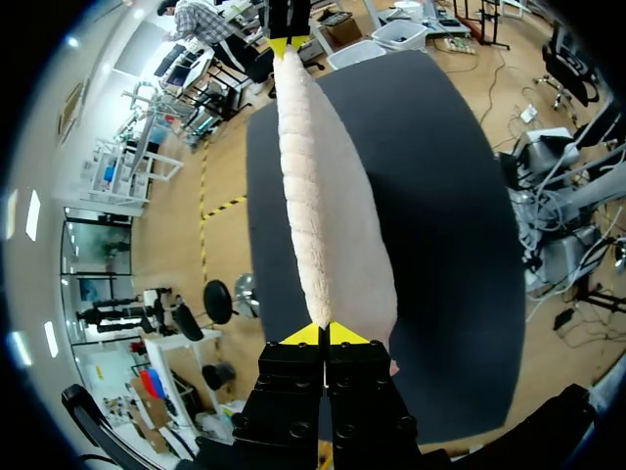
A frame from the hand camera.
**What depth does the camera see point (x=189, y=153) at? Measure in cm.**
213.7 cm.

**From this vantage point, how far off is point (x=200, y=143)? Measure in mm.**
2036 mm.

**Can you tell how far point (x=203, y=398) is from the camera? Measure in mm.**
1687 mm.

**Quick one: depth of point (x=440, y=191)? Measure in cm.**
37.3 cm.

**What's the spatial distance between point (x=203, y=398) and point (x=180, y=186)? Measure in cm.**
267.0 cm.

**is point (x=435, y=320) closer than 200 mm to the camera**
Nope.

